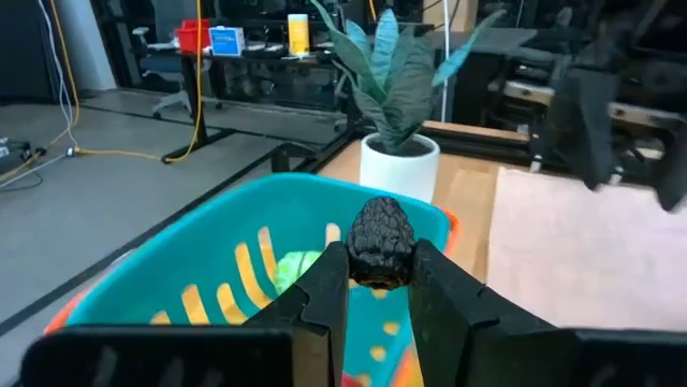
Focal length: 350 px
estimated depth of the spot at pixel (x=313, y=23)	1.90 metres
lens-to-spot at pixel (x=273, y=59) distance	1.86 metres
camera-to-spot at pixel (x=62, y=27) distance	3.49 metres
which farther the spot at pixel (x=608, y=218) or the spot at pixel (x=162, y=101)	the spot at pixel (x=162, y=101)
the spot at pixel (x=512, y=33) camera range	1.01 metres
